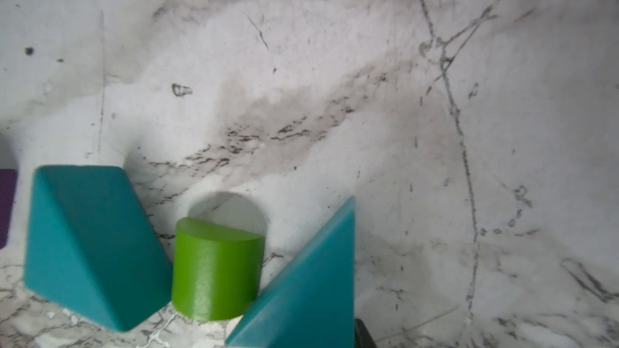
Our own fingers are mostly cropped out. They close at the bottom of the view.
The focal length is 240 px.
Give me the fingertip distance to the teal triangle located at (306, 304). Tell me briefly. About 37 mm.
